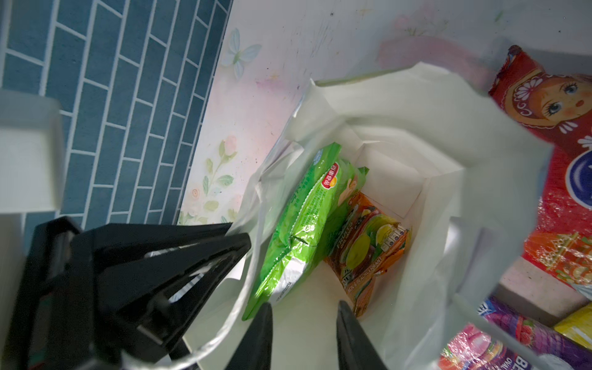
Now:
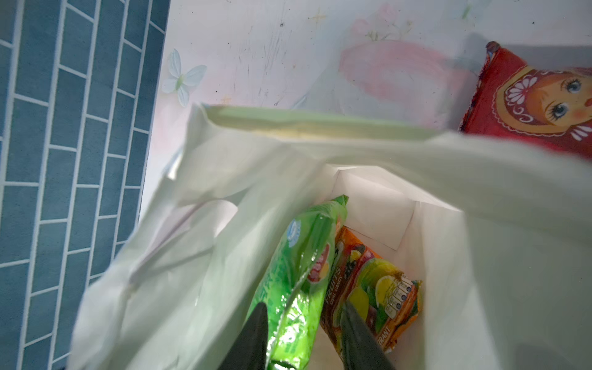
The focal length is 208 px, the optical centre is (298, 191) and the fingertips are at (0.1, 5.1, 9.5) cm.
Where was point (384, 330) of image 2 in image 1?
[378, 259]
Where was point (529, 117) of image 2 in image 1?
[529, 112]
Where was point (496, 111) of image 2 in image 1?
[504, 105]
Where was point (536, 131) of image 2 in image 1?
[531, 123]
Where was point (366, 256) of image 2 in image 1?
[374, 213]
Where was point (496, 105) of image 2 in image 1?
[505, 100]
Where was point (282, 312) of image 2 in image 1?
[303, 204]
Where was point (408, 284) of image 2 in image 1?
[402, 230]
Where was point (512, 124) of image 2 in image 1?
[514, 116]
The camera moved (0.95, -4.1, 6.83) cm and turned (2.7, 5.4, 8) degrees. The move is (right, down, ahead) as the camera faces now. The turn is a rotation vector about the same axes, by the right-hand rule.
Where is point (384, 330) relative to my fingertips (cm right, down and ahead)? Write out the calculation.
Match in image 1: (378, 259)
Lens distortion: small
With the camera's turn undone = (378, 259) rotated by (-2.7, -5.4, -8) degrees = (366, 257)
Shift in y = 257 - 330 = -73 px
Pixels from centre = 257 - 191 = 66 px
Depth = (focal length · move down - pixels from centre · move ahead) / shift = (208 · (-4.1) - 66 · 6.83) / (-73) = (-852.8 - 450.78) / (-73) = -1303.58 / (-73) = 17.9 cm
Right of the camera ≈ 7.4 cm
Down from the camera ≈ 11.1 cm
From the fingertips = (right, down, depth) - fingertips = (7.4, 11.1, 17.9) - (0.1, 5.1, 9.5) = (7.3, 6.0, 8.4) cm
Between the fingers? no
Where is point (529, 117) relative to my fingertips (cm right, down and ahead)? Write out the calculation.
Match in image 1: (529, 112)
Lens distortion: small
With the camera's turn undone = (529, 112) rotated by (-2.7, -5.4, -8) degrees = (475, 103)
Shift in x = 475 - 529 = -54 px
Pixels from centre = 475 - 298 = 177 px
Depth = (focal length · move right - pixels from centre · move ahead) / shift = (208 · 0.95 - 177 · 6.83) / (-54) = (197.6 - 1208.91) / (-54) = -1011.31 / (-54) = 18.7 cm
Right of the camera ≈ 20.8 cm
Down from the camera ≈ -6.3 cm
From the fingertips = (right, down, depth) - fingertips = (20.8, -6.3, 18.7) - (0.1, 5.1, 9.5) = (20.7, -11.4, 9.2) cm
Between the fingers? no
